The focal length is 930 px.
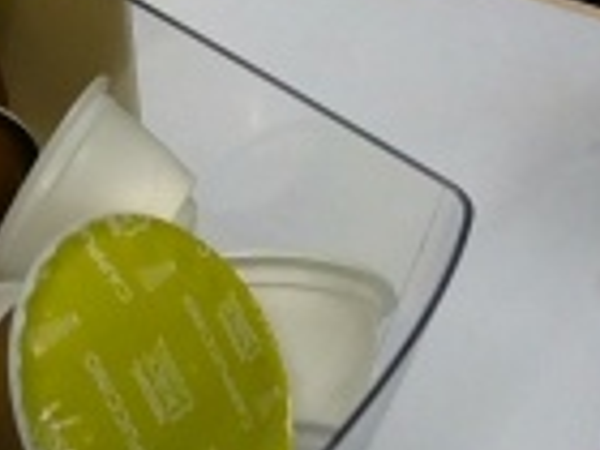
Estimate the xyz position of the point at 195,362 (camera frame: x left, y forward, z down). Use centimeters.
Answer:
(1.5, 13.3, 2.0)

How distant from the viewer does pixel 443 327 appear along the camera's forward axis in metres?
0.343

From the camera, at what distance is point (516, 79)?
0.464m

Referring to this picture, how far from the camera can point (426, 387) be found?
321 mm

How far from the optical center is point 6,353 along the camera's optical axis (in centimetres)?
12.3

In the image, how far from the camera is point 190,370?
0.432ft

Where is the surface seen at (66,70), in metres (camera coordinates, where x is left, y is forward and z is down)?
(0.052, 0.207, -0.034)

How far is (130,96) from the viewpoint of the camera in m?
0.200

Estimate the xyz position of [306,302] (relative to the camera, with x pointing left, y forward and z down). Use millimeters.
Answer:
(-1, 161, 13)

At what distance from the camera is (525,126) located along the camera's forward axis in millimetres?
434

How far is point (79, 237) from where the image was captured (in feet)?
0.420

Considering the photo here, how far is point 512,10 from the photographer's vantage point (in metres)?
0.513
